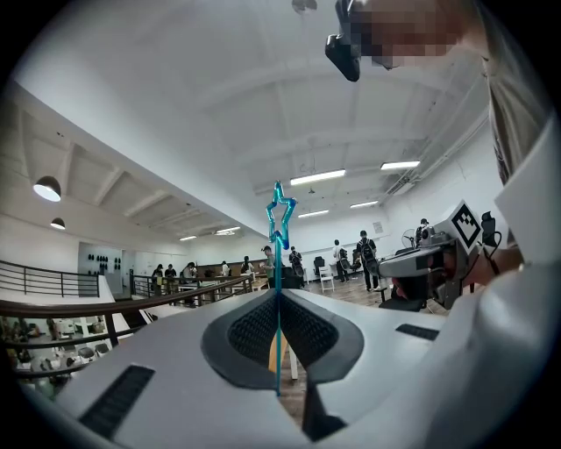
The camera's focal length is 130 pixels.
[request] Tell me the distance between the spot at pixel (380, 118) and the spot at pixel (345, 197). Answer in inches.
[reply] 127.7
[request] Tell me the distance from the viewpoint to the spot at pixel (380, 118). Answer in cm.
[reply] 187.2
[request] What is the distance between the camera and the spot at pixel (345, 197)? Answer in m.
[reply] 4.862
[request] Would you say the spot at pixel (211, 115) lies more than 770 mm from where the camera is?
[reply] yes
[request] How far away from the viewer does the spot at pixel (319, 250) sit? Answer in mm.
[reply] 5424
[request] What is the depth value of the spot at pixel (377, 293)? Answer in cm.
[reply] 249.8
